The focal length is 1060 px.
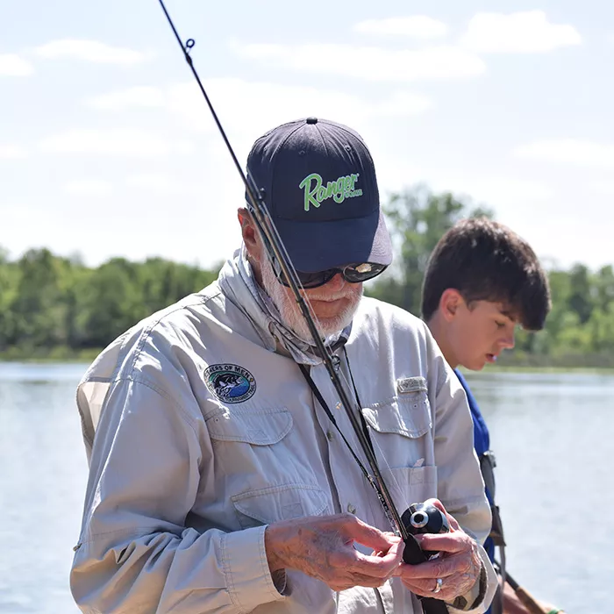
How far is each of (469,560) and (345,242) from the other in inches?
31.9

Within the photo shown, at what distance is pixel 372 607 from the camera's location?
2.50 meters

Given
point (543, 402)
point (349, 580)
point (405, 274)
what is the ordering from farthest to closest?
point (405, 274), point (543, 402), point (349, 580)

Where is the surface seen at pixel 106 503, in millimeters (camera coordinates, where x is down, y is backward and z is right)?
(430, -2305, -438)

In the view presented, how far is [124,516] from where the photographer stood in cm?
231

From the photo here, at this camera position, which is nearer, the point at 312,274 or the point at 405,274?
the point at 312,274

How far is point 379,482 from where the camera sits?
8.23 ft

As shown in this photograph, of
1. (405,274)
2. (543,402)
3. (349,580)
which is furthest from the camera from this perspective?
(405,274)

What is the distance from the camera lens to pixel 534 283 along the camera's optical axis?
3.95 m

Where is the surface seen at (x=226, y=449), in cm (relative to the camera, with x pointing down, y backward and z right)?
(33, -243, -19)

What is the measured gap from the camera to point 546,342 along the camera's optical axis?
68.8 m

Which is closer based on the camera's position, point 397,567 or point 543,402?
point 397,567

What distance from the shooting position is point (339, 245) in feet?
8.24

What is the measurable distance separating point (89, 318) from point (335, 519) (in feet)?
200

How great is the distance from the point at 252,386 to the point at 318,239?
0.39 meters

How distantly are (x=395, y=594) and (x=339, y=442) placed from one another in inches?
15.4

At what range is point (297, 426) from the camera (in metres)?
2.56

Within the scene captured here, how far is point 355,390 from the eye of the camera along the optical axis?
2707 millimetres

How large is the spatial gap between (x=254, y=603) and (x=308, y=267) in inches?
30.5

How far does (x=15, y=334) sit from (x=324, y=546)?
61887 mm

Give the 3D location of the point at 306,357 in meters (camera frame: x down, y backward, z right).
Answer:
(0.12, -2.61, 0.00)

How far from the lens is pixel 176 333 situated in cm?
251

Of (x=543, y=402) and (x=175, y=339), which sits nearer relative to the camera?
(x=175, y=339)
